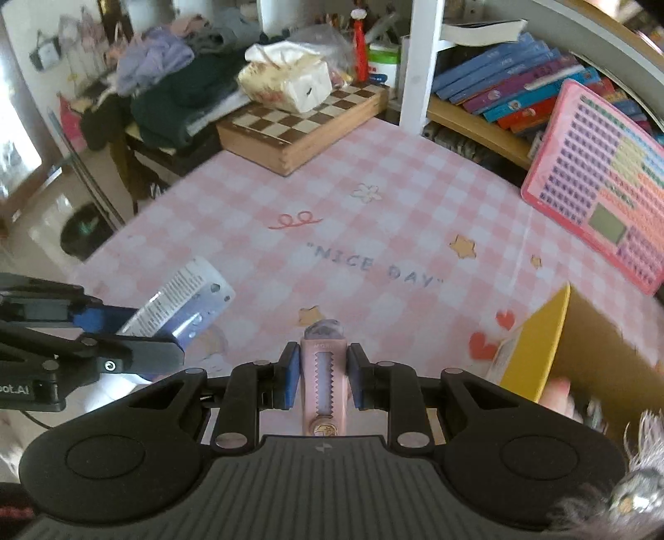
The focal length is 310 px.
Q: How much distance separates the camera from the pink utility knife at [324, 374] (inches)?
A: 4.7 in
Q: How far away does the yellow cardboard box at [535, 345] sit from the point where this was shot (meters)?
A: 0.185 m
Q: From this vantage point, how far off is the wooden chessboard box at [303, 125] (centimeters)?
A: 40.2 cm
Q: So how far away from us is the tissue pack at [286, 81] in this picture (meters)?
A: 0.369 m
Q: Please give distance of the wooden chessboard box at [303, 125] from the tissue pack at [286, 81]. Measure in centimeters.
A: 7.0 cm
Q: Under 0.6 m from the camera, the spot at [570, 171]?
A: Yes
